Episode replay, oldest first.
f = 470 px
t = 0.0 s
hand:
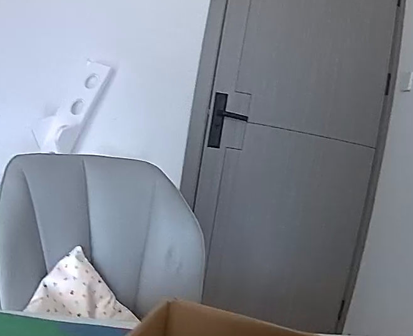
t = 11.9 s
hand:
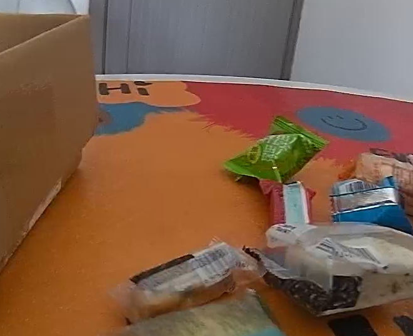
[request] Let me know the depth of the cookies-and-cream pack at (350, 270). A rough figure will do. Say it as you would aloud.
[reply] Sixteen centimetres.
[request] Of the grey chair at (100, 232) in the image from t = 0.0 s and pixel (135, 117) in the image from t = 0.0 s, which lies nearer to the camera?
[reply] The grey chair at (100, 232) in the image from t = 0.0 s.
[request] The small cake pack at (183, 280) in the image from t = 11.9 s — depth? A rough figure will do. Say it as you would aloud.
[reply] Seventeen centimetres.
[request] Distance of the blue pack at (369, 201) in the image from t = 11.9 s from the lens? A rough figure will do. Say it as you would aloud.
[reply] Twenty-four centimetres.
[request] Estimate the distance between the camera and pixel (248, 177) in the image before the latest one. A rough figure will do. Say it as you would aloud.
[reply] One hundred ninety centimetres.
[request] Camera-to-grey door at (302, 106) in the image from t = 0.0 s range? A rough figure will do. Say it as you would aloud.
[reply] One hundred ninety centimetres.
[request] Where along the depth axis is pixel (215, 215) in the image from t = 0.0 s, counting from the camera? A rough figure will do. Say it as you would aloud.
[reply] One hundred ninety centimetres.
